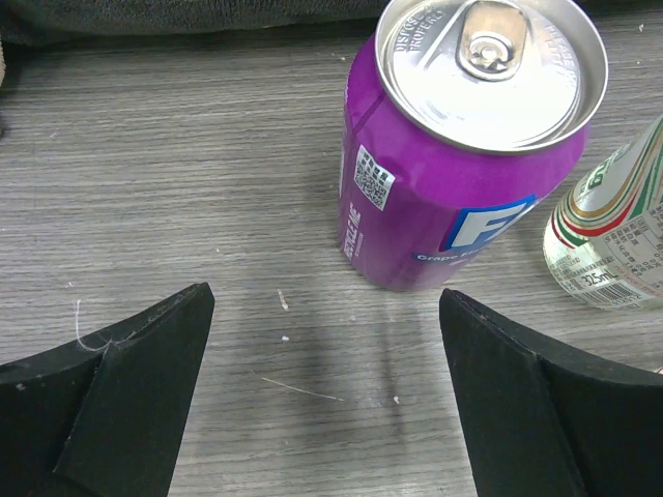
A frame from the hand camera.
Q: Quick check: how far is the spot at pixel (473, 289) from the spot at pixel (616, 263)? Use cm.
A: Approx. 5.9 centimetres.
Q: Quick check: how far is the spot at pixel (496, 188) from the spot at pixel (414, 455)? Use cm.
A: Approx. 12.5 centimetres.
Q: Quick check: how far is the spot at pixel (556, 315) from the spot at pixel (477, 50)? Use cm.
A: Approx. 14.2 centimetres.
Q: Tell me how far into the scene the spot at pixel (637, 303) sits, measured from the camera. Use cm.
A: Approx. 16.2 centimetres.
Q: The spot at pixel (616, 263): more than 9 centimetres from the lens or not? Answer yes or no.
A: Yes.
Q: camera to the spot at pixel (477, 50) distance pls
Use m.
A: Approx. 0.094 metres.
